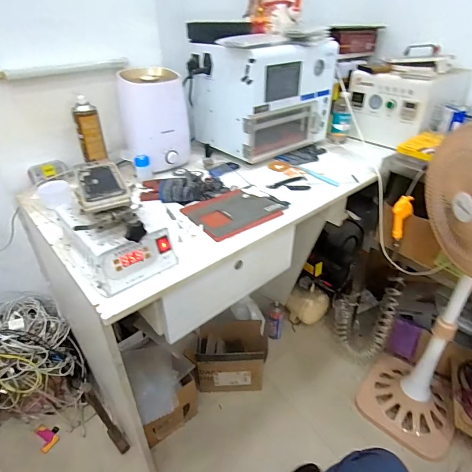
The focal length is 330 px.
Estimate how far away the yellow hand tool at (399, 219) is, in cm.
97.9
